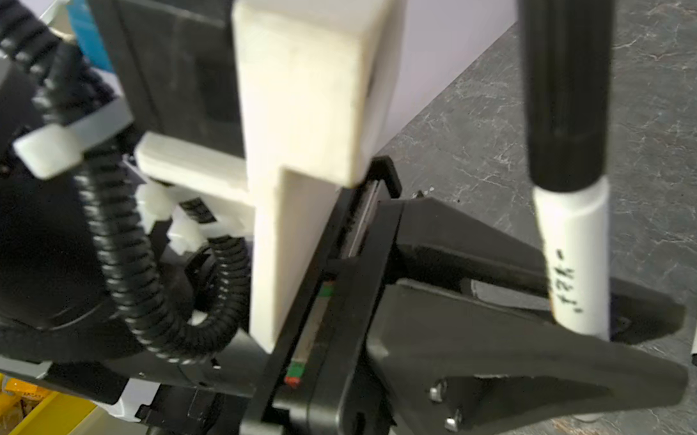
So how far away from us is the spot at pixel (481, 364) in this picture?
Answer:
approx. 10.4 centimetres
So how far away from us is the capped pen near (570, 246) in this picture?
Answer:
approx. 8.2 centimetres
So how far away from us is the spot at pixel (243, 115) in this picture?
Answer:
approx. 7.4 centimetres
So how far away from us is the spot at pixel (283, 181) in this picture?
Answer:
approx. 8.2 centimetres
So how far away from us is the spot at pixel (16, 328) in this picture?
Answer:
approx. 14.4 centimetres
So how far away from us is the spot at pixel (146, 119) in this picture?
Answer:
approx. 8.7 centimetres
